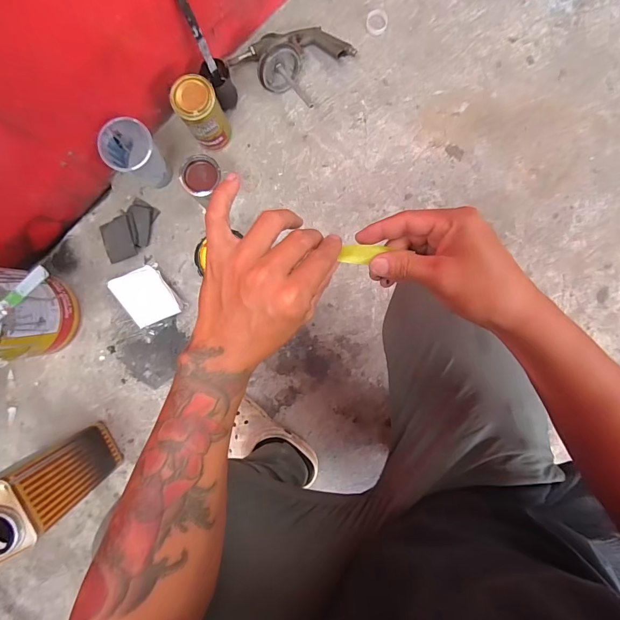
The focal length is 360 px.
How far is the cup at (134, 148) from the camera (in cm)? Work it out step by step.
Edge pixels: (118, 117), (157, 188)
Actual size ≈ 14.8 cm
Apparent size = √((157 - 118)² + (188 - 117)²) = 81 px
Depth = focal length × actual size / apparent size = 360 × 14.8 / 81 = 65.8 cm
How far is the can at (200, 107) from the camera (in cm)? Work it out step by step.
Edge pixels: (182, 76), (217, 150)
Actual size ≈ 14.9 cm
Apparent size = √((217 - 182)² + (150 - 76)²) = 82 px
Depth = focal length × actual size / apparent size = 360 × 14.9 / 82 = 65.4 cm
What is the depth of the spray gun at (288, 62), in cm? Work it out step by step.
Edge pixels: (230, 56), (312, 106)
Actual size ≈ 18.1 cm
Apparent size = √((312 - 230)² + (106 - 56)²) = 96 px
Depth = focal length × actual size / apparent size = 360 × 18.1 / 96 = 67.9 cm
